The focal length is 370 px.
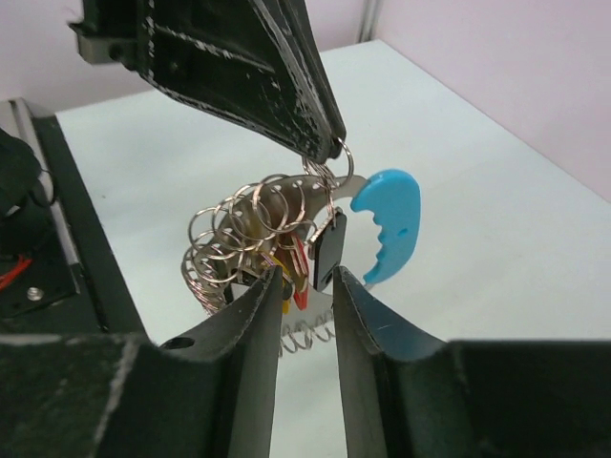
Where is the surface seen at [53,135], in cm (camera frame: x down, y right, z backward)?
(-14.8, -39.3, -56.7)

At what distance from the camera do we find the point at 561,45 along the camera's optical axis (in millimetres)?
577

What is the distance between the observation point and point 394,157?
61.6cm

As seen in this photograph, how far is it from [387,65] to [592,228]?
0.504 m

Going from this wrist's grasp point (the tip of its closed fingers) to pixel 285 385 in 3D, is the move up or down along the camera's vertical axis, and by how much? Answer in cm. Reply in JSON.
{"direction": "down", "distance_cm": 14.2}

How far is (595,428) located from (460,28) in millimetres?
826

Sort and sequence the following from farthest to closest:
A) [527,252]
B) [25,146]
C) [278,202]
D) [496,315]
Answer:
[527,252] → [496,315] → [25,146] → [278,202]

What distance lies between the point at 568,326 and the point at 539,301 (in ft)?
0.135

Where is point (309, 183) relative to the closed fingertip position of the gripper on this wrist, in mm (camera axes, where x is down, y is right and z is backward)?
(-37, 1, -8)

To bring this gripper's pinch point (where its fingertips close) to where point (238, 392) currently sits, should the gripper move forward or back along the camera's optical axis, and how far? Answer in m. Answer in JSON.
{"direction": "back", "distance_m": 0.090}

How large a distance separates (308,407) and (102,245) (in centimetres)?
31.3

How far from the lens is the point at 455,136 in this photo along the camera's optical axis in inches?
26.40

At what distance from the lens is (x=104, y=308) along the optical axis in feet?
1.344

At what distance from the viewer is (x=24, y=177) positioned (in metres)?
0.370

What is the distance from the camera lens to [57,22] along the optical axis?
56.3 centimetres

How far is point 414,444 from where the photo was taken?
1.78 inches

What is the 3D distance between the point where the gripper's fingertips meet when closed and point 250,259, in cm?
2.9

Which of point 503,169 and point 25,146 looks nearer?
point 25,146

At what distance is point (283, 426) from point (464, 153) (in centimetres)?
52.4

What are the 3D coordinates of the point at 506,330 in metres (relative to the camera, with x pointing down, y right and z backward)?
(0.119, 0.236, -0.444)

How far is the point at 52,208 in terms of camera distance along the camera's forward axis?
0.466 m

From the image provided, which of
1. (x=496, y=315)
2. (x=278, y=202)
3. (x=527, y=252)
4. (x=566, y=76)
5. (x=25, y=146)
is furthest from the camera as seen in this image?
(x=566, y=76)

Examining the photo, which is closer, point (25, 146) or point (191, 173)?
point (25, 146)

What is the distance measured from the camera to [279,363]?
395 millimetres

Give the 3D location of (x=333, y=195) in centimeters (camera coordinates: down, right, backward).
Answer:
(-1.5, 1.0, -16.0)

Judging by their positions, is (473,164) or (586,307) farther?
(473,164)

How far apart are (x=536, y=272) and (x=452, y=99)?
0.403 metres
